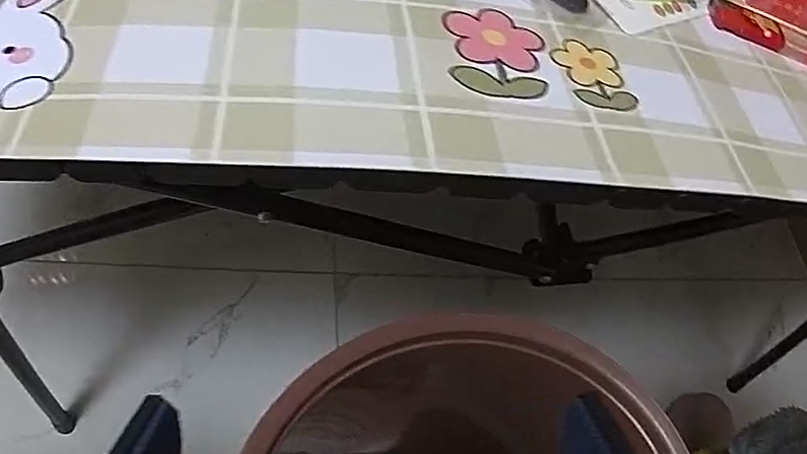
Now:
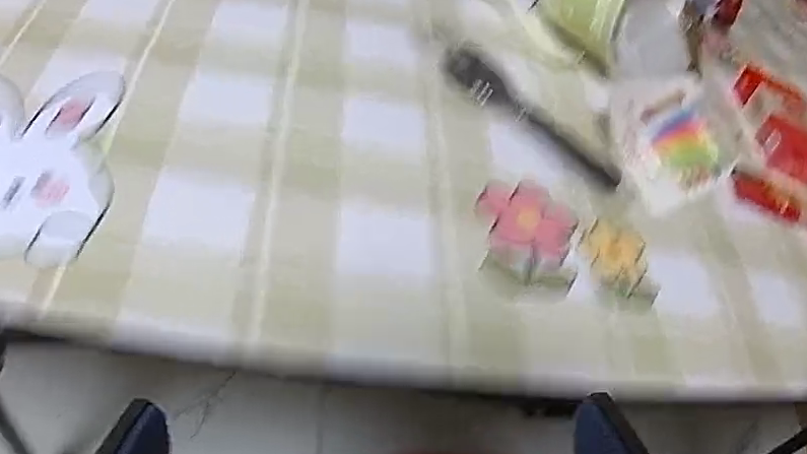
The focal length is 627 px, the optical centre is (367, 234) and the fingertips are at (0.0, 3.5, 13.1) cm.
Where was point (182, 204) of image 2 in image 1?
[142, 51]
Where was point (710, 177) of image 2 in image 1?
[684, 6]
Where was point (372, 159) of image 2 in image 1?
out of view
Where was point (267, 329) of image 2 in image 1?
[229, 145]
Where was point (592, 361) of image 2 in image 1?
[573, 160]
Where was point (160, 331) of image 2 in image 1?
[123, 153]
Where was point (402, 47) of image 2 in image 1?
out of view
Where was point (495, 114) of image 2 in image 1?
out of view
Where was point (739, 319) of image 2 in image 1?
[729, 129]
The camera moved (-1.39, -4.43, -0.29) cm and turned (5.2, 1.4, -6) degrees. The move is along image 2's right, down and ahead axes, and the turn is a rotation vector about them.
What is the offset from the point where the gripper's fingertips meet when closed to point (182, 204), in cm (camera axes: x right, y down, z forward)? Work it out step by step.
Match in image 1: (142, 51)
Lens distortion: too large to triangulate
Depth by eye ≈ 21.2 cm
Right of the camera ≈ -6.5 cm
Down from the camera ≈ -1.0 cm
Offset = (right, down, depth) - fingertips = (-6.5, -1.0, 21.2) - (0.0, 3.5, 13.1) = (-6.5, -4.5, 8.1) cm
Between the fingers? no
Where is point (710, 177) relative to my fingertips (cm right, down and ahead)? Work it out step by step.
Match in image 1: (684, 6)
Lens distortion: too large to triangulate
Depth by eye ≈ 30.5 cm
Right of the camera ≈ 18.8 cm
Down from the camera ≈ -3.1 cm
Offset = (right, down, depth) - fingertips = (18.8, -3.1, 30.5) - (0.0, 3.5, 13.1) = (18.8, -6.6, 17.4) cm
Between the fingers? no
